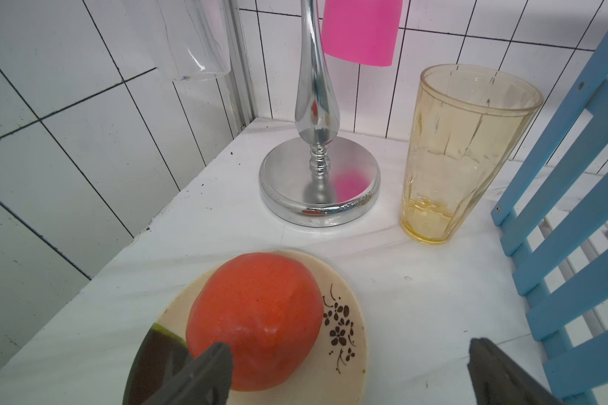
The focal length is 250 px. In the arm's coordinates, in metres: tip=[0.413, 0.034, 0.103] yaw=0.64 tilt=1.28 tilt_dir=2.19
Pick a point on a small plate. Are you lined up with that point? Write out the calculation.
Small plate: at (316, 398)
Spot straight below the gripper: (329, 400)
Error right in the image ≈ -0.009 m
Error up in the image ≈ 0.001 m
Image right, in the arm's axes = (cos(yaw), sin(yaw)) = (cos(0.64), sin(0.64)) = (0.802, 0.597)
Image up, in the arm's axes = (-sin(yaw), cos(yaw)) = (-0.597, 0.802)
Move = error right × image right + error up × image up = -0.009 × (0.802, 0.597) + 0.001 × (-0.597, 0.802) = (-0.008, -0.005) m
New position = tip + move = (0.413, 0.034) + (-0.008, -0.005) = (0.405, 0.029) m
Distance to move = √((-0.008)² + (-0.005)²) = 0.009 m
Lined up (within 0.02 m)? 0.009 < 0.02, so yes
